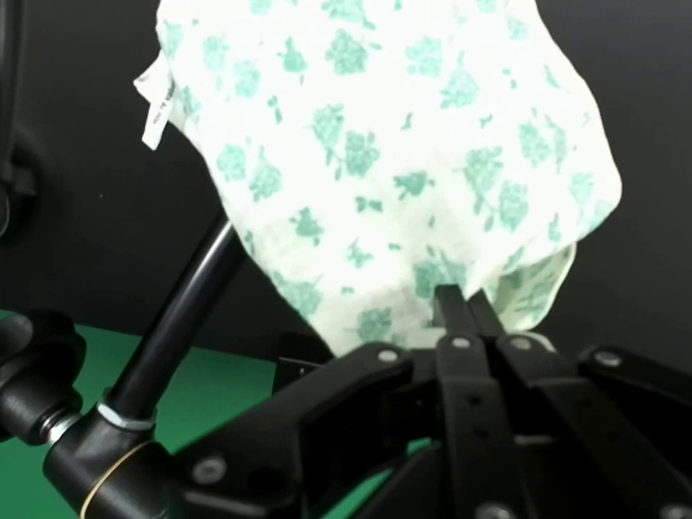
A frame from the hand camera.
Q: Which sits in front relative to the camera, pixel (x=511, y=178) or pixel (x=517, y=355)?
A: pixel (x=517, y=355)
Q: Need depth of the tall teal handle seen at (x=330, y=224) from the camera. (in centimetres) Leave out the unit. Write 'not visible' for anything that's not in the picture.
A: not visible
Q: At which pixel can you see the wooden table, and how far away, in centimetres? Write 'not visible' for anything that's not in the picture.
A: not visible
Q: Locate a flowered cloth and estimate the distance from the camera (centimetres). Write 'not visible' for anything that's not in the picture.
A: (x=392, y=166), 15.7 centimetres
